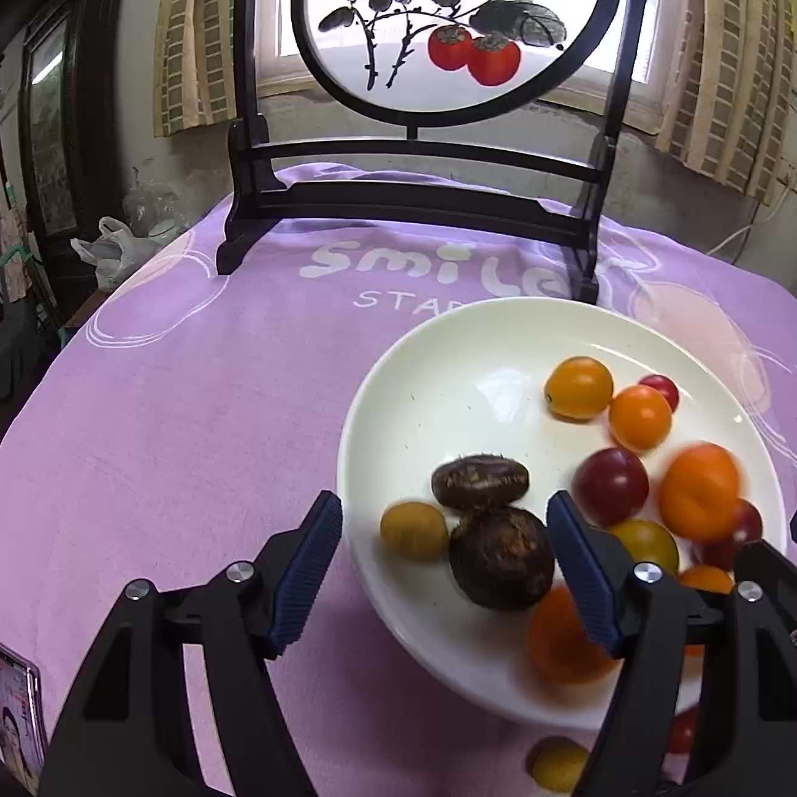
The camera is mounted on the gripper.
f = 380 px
If this shot were displayed unmirrored, unlike a selfie preview, is the yellow-green fruit located at (412, 526) on the right or left of the orange tomato located at (702, 482)?
left
With x growing to the right, is centre_x minus the orange tomato located at (702, 482)'s x less than zero?
yes
